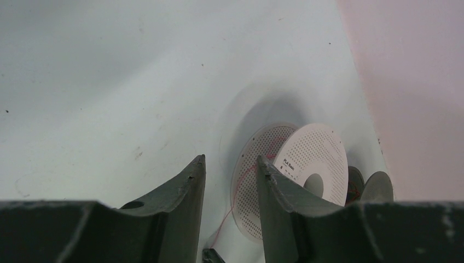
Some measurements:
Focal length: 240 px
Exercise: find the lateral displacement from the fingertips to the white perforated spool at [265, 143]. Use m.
Close to 0.050 meters right.
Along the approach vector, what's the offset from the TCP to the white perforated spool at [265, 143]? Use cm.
13.5 centimeters more.
